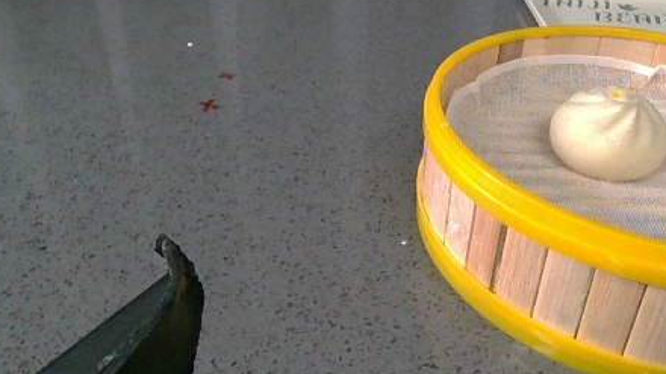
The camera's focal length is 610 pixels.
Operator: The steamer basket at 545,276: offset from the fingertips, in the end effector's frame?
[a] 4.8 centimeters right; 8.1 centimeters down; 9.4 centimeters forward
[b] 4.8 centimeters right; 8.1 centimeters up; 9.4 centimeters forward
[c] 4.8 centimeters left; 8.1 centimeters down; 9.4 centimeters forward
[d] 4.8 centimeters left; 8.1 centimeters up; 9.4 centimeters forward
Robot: [a] 4.8 centimeters right; 8.1 centimeters down; 9.4 centimeters forward
